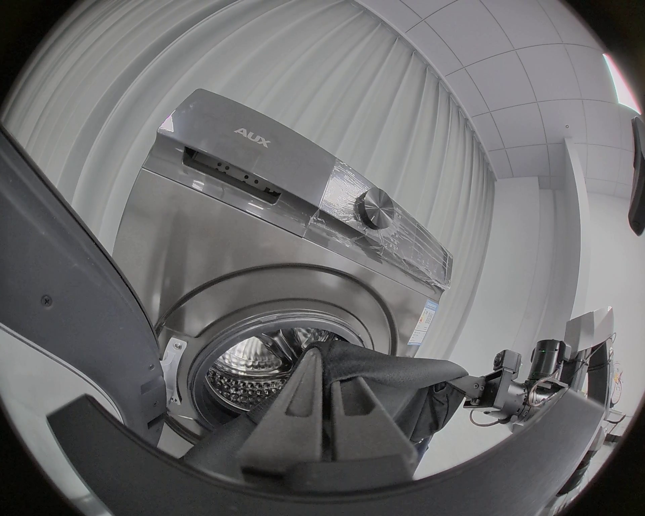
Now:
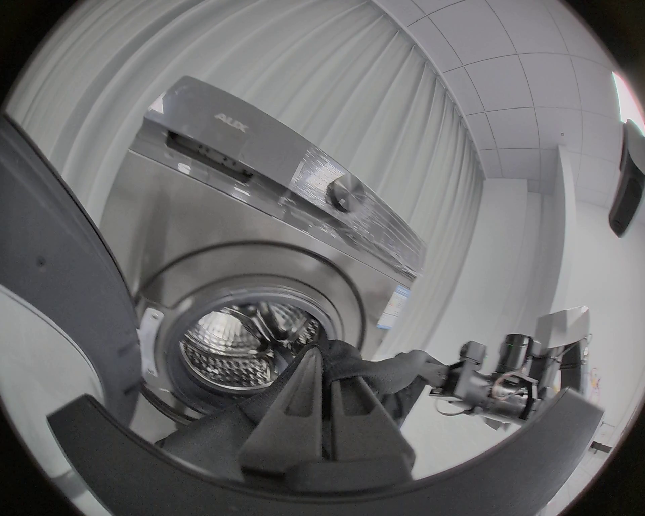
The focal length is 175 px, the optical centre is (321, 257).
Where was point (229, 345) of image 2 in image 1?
[250, 365]
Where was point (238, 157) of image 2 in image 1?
[262, 174]
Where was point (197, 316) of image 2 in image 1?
[223, 344]
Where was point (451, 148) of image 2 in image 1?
[460, 152]
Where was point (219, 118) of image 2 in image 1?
[240, 133]
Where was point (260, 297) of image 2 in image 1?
[291, 323]
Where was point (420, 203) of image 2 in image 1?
[435, 210]
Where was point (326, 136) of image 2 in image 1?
[339, 149]
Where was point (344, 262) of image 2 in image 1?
[376, 282]
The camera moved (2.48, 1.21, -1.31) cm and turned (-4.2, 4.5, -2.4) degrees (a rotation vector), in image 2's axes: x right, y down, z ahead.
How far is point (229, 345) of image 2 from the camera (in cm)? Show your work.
In image 1: (250, 365)
Lens distortion: too large to triangulate
Depth by eye ≈ 51.2 cm
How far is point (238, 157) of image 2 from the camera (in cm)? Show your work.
In image 1: (262, 174)
Lens distortion: too large to triangulate
Depth by eye ≈ 17.1 cm
